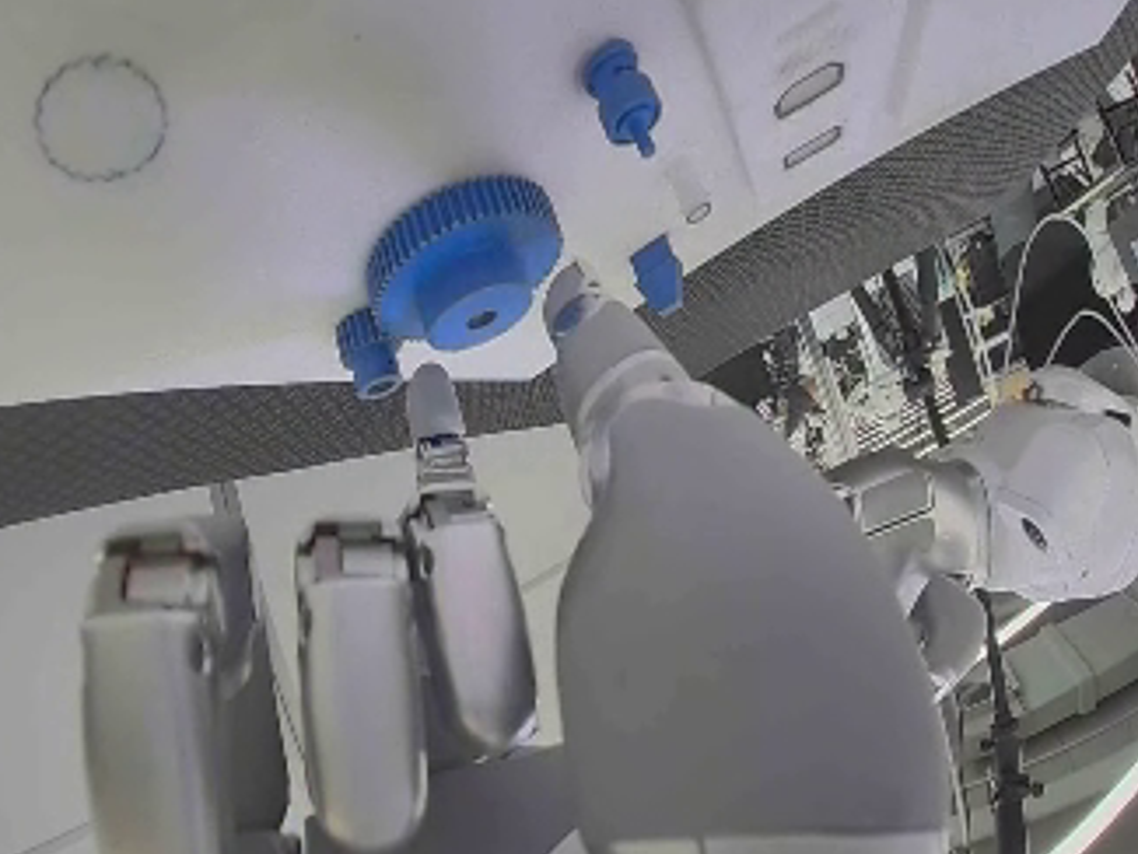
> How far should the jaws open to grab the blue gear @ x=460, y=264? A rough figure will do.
58 millimeters
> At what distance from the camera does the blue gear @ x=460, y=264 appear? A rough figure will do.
128 millimeters
